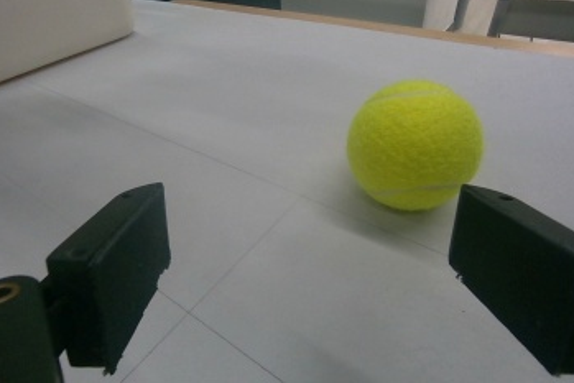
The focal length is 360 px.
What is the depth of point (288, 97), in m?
0.310
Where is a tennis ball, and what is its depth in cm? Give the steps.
Pixel: (415, 132)
Edge pixels: (366, 192), (462, 97)
Apparent span = sqrt((462 - 366)**2 + (192 - 97)**2) = 135 px
Real span ~ 6.3 cm
Distance from the camera = focal length * real span / apparent span = 360 * 6.3 / 135 = 16.8 cm
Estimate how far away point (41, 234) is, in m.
0.201
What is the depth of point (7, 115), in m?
0.312
